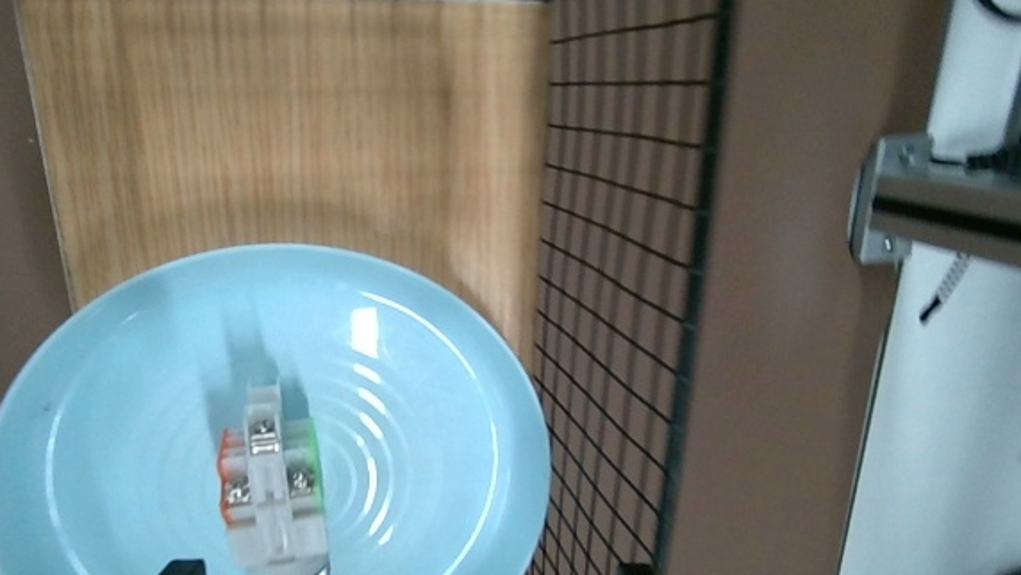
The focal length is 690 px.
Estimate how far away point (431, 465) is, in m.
0.256
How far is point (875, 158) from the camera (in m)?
0.437
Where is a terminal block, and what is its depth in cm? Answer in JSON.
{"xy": [268, 466], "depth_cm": 21.0}
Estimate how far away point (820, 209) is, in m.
0.447
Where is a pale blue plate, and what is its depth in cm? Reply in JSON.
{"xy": [99, 491], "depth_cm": 23.0}
